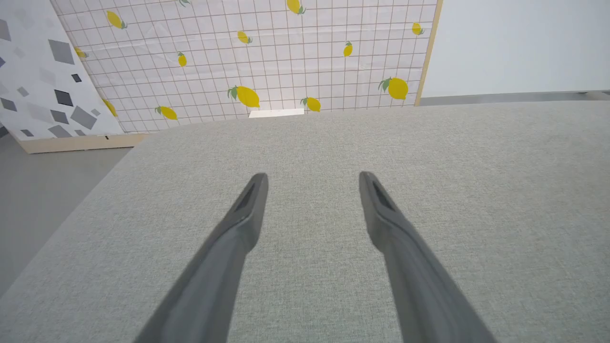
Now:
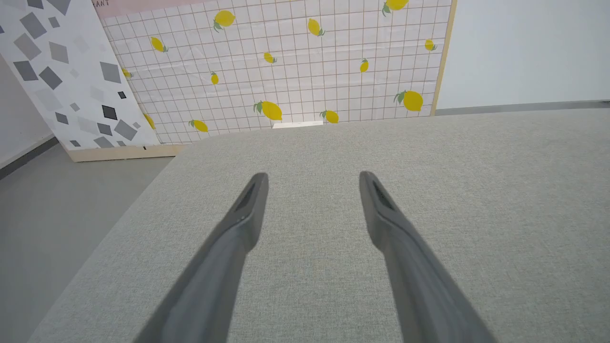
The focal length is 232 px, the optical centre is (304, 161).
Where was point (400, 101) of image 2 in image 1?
[385, 88]
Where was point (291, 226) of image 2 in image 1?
[261, 247]
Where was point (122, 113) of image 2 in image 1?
[78, 98]
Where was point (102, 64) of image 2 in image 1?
[51, 42]
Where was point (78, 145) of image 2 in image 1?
[31, 134]
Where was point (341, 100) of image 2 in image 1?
[323, 87]
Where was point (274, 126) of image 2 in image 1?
[251, 113]
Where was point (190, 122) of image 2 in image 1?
[157, 108]
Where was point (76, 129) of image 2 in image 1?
[26, 117]
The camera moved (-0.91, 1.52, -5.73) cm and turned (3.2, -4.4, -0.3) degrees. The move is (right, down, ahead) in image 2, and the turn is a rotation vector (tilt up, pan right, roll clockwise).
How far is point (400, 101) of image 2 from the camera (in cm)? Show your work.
In image 1: (385, 88)
Lens distortion: small
With the camera's turn undone = (385, 88) rotated by (-3.2, 4.4, 0.3) degrees = (404, 101)
Parallax in x = 404 - 400 = 4 px, too small to triangulate
Estimated depth: about 94.7 cm
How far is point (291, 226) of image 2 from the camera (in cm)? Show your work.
In image 1: (261, 247)
Lens distortion: small
With the camera's turn undone = (261, 247) rotated by (-3.2, 4.4, 0.3) degrees = (278, 261)
Parallax in y = 261 - 226 = 35 px
Pixels from centre = 261 - 161 = 100 px
Depth = (focal length * move down - pixels from centre * move ahead) / parallax = (232 * 1.52 - 100 * (-5.73)) / 35 = (352.64 - (-573)) / 35 = 925.64 / 35 = 26.4 cm
